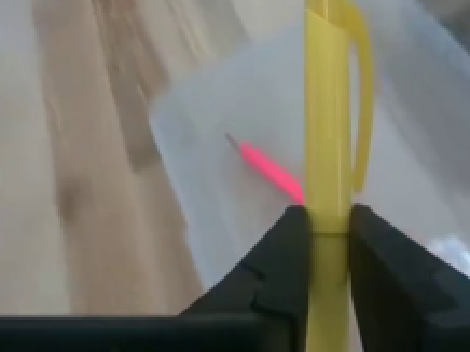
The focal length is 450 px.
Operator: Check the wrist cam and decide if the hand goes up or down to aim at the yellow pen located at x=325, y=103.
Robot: up
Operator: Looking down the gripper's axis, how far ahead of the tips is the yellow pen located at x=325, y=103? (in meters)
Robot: 0.006
